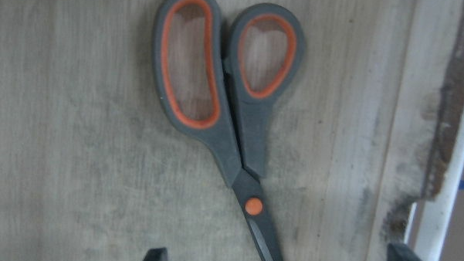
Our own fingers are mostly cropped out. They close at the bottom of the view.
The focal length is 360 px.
Say whether the arm needs to shift left or right to align with the scissors.
Answer:
Left.
If the hand keeps moving straight where it points, how far until the fingertips are level with the handle at (213,130)?
Answer:
30 mm.
Vertically, in the gripper's view, how far is the handle at (213,130) from the jaws' center line?
Answer:
53 mm up.
how far is the handle at (213,130) off the gripper centerline, left or right?
Answer:
30 mm to the left.
What's the remaining forward stroke to the scissors?
Answer:
35 mm.
